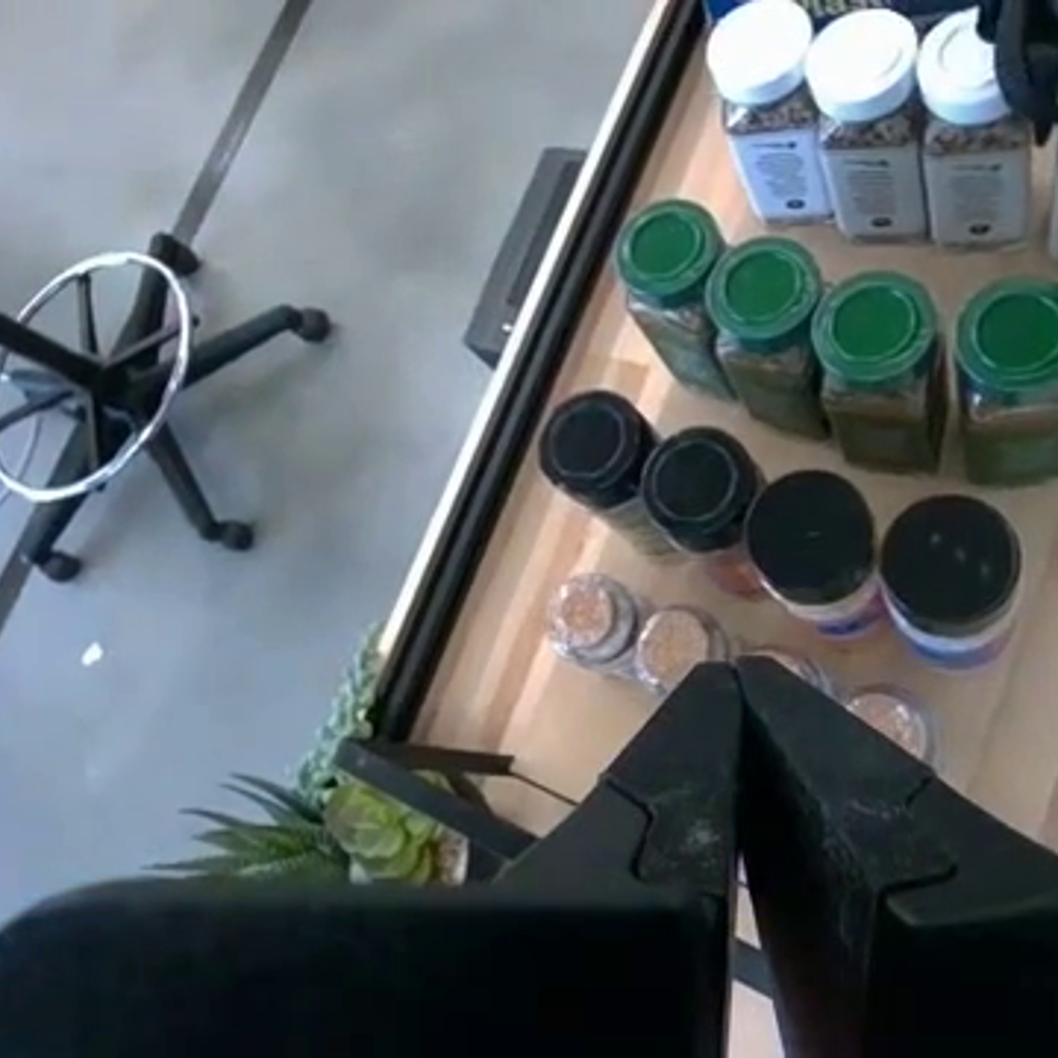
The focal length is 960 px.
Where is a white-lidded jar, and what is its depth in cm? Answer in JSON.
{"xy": [786, 107], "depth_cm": 40.8}
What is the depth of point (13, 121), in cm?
223.4
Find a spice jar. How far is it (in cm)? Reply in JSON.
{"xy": [877, 321], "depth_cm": 34.4}
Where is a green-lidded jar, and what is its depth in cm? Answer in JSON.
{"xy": [1021, 342], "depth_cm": 32.5}
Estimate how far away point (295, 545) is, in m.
1.598
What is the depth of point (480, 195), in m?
1.694
